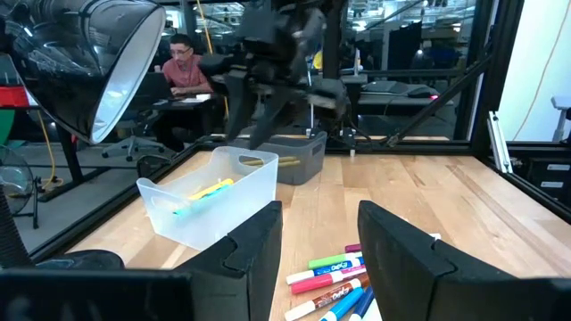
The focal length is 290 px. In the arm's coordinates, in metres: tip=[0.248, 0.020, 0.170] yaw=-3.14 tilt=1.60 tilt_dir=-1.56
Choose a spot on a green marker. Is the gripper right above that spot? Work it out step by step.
Green marker: pixel (327, 261)
Spot straight below the gripper: below the picture
Gap right in the picture ≈ 0.036 m
Gap up in the picture ≈ 0.198 m
Picture right, in the arm's axes = (cos(yaw), sin(yaw)) = (cos(-3.14), sin(-3.14)) = (-1.000, -0.002)
Picture up, in the arm's axes = (-sin(yaw), cos(yaw)) = (0.002, -1.000)
Move = gap right · picture right + gap up · picture up = 0.036 · (-1.000, -0.002) + 0.198 · (0.002, -1.000) = (-0.036, -0.198) m
New position = tip + move = (0.248, 0.020) + (-0.036, -0.198) = (0.212, -0.178) m
Length of the move = √((-0.036)² + (-0.198)²) = 0.201 m
Lined up (within 0.02 m)? 0.201 ≥ 0.02, so no
